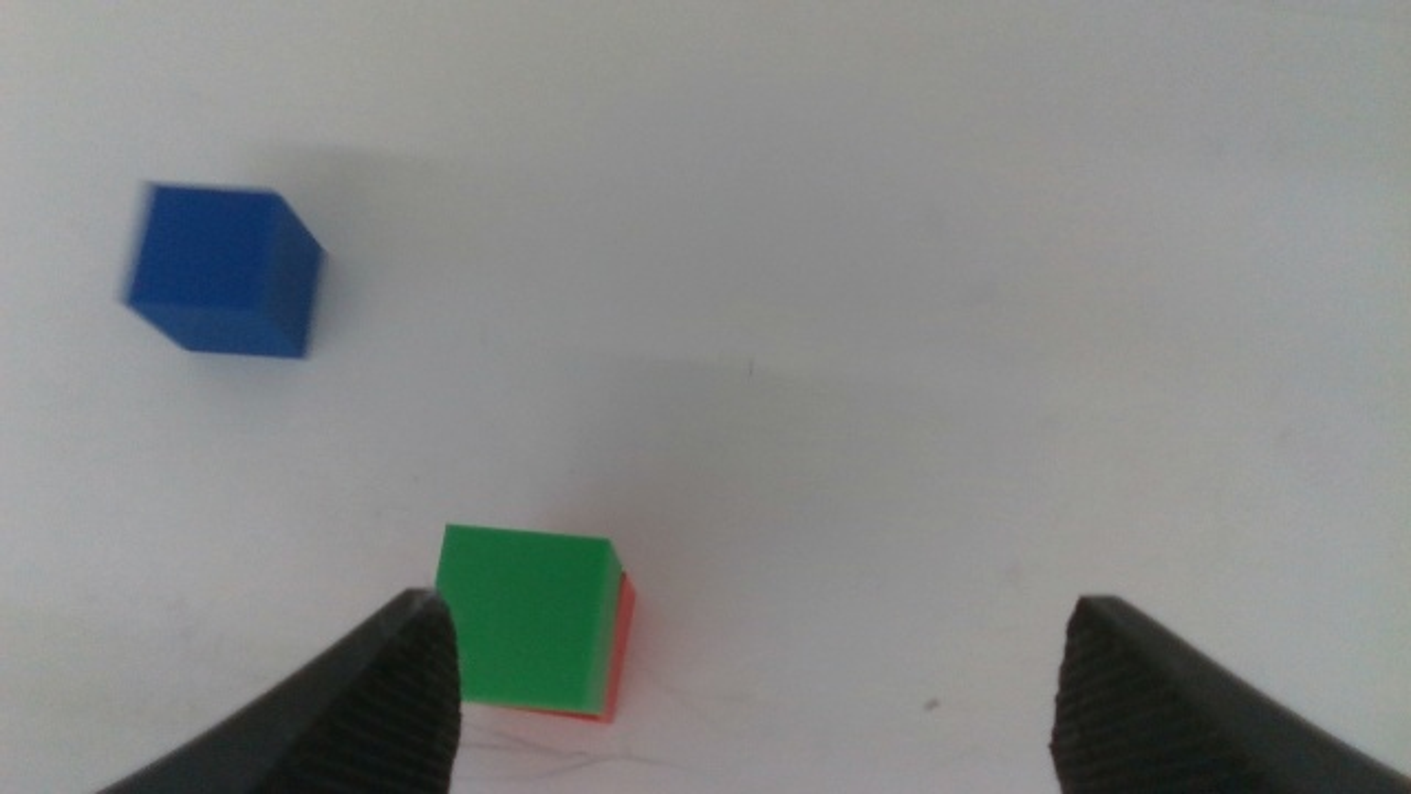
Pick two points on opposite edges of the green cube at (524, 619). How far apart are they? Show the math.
Real size ≈ 5.1 cm
Edges: (516, 707), (533, 531)
Size in the image = √((533 - 516)² + (707 - 531)²) = 177 px
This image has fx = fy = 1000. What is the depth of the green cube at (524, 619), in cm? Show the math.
Depth = focal length × real size / size in the image = 1000 × 5.1 / 177 = 28.8 cm
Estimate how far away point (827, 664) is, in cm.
39.1
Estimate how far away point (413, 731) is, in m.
0.102
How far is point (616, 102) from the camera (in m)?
0.464
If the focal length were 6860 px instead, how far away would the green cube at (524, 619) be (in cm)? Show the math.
Depth = focal length × real size / size in the image = 6860 × 5.1 / 177 = 197.7 cm
